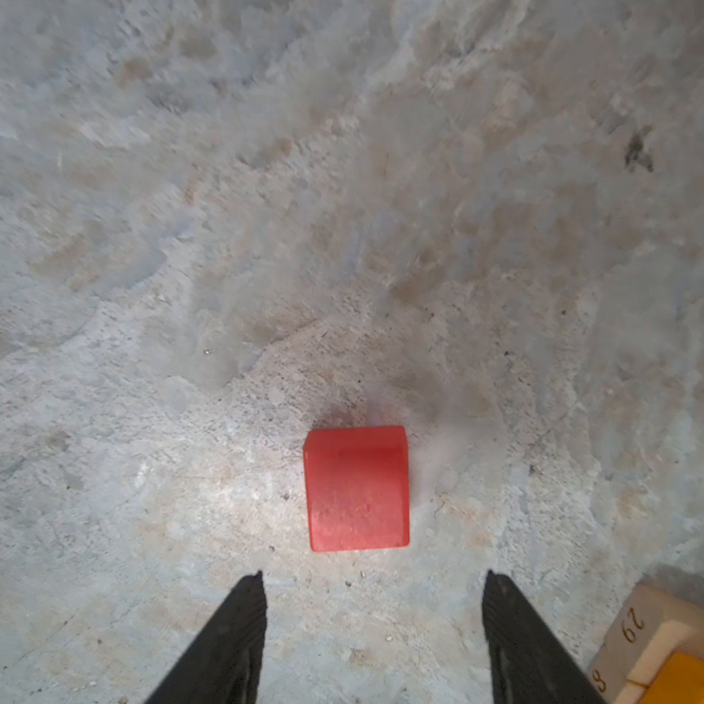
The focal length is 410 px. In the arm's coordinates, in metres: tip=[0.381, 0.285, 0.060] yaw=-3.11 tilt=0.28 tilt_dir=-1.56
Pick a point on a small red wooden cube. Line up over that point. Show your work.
Small red wooden cube: at (355, 488)
Going straight down, the gripper lands at: (367, 532)
Gap right in the picture ≈ -0.003 m
Gap up in the picture ≈ 0.013 m
Picture right, in the arm's axes = (cos(yaw), sin(yaw)) = (cos(-3.11), sin(-3.11)) = (-1.000, -0.032)
Picture up, in the arm's axes = (-sin(yaw), cos(yaw)) = (0.032, -1.000)
Move = gap right × picture right + gap up × picture up = -0.003 × (-1.000, -0.032) + 0.013 × (0.032, -1.000) = (0.003, -0.013) m
Goal = tip + move = (0.381, 0.285) + (0.003, -0.013) = (0.384, 0.272) m
Length of the move = √(0.003² + (-0.013)²) = 0.013 m
Lined up before the move (within 0.02 m)? 0.013 < 0.02, so yes
